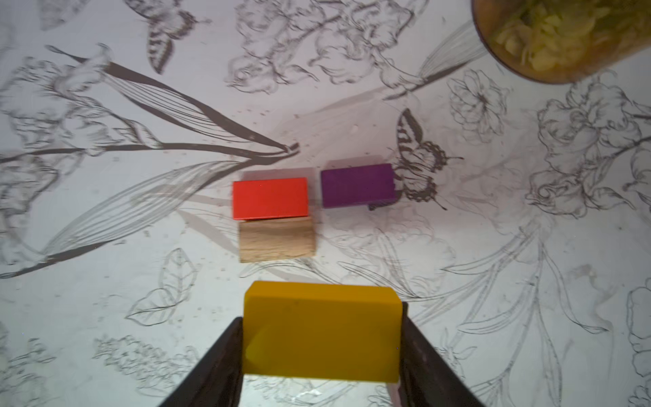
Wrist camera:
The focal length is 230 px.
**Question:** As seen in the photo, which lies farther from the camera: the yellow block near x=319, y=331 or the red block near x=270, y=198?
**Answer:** the red block

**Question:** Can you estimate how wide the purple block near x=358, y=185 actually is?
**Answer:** 29 mm

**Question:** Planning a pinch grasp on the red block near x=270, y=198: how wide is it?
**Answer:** 29 mm

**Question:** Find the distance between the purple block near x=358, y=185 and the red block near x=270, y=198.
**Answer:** 72 mm

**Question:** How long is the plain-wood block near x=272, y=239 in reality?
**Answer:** 59 mm

